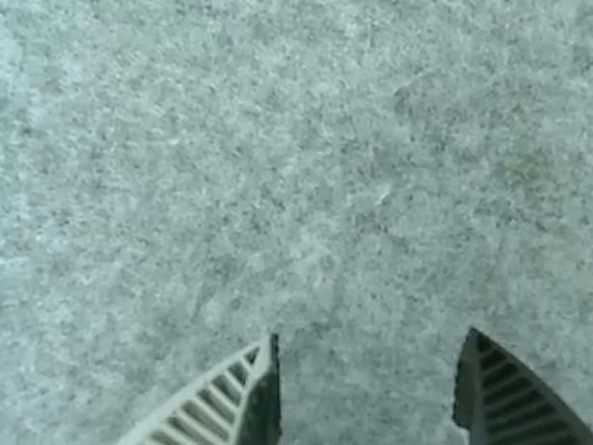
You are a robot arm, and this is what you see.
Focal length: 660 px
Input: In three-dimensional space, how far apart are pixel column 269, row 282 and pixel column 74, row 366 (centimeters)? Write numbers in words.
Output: four centimetres
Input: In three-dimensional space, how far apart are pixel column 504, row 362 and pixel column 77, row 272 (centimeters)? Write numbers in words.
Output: nine centimetres
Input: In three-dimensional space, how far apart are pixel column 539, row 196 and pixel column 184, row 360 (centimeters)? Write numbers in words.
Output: nine centimetres
